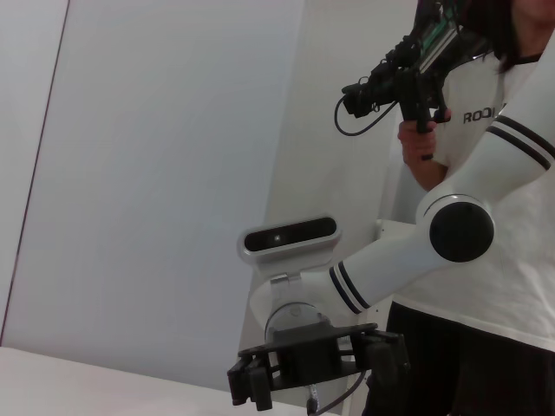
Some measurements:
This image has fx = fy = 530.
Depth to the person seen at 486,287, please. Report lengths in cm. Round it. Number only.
104
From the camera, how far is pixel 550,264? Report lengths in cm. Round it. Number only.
100
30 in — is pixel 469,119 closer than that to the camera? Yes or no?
No
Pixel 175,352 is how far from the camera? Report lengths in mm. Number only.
913
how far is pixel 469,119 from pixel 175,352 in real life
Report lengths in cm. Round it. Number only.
79
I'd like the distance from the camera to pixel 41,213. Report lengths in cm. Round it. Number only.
90
